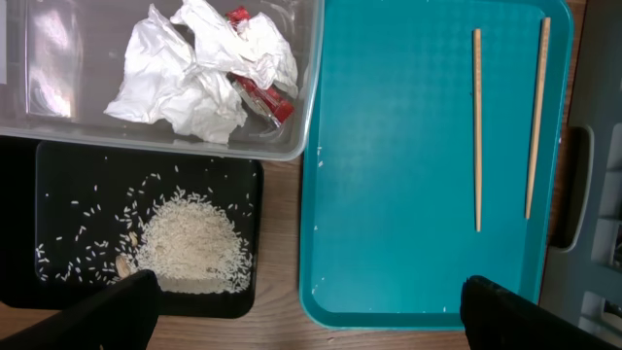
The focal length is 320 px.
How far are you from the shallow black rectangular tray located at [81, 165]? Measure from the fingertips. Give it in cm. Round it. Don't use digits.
thirty-seven centimetres
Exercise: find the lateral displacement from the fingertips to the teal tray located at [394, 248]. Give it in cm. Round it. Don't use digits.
ten centimetres right
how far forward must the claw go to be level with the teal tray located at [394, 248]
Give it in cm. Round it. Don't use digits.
twenty-four centimetres
